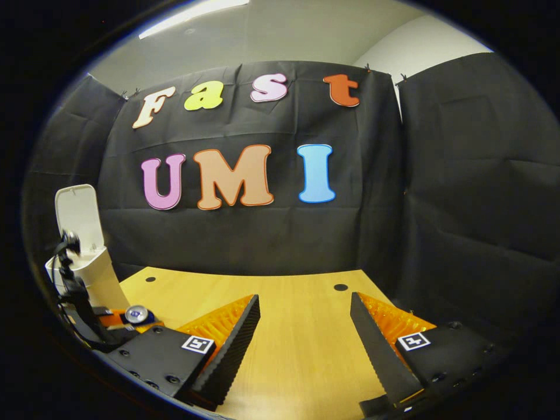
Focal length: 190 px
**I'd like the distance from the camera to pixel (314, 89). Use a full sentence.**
The distance from the camera to pixel (314, 89) comes out to 85.7 centimetres.

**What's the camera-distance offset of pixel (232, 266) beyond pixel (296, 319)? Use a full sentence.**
The additional distance from the camera to pixel (232, 266), beyond pixel (296, 319), is 40.4 centimetres.

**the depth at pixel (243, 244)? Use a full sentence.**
Along the camera's viewing axis, pixel (243, 244) is 89.8 centimetres out.

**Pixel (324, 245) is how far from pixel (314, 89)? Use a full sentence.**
A string stretched from pixel (314, 89) to pixel (324, 245) would measure 95.4 centimetres.

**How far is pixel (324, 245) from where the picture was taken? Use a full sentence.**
Seen from the camera, pixel (324, 245) lies at a depth of 88.3 centimetres.

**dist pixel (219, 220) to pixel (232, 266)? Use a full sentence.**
A straight line from pixel (219, 220) to pixel (232, 266) would be 26.7 centimetres long.

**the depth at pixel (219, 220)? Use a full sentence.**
Looking through the camera, pixel (219, 220) is about 89.7 centimetres away.

